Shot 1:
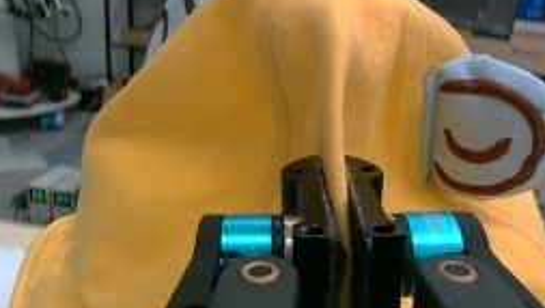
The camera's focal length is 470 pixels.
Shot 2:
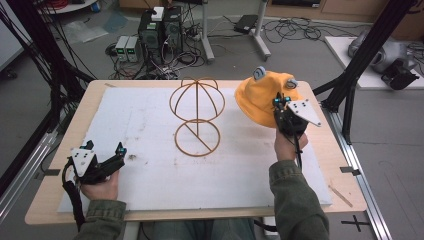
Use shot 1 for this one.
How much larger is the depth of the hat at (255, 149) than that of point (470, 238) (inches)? 2.9 inches
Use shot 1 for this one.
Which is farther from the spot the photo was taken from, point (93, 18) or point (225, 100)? Point (93, 18)
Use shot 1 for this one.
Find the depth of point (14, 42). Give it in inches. 114.9 inches
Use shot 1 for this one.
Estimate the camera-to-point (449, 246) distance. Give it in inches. 3.2 inches
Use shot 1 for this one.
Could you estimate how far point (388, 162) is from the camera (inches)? 6.3 inches
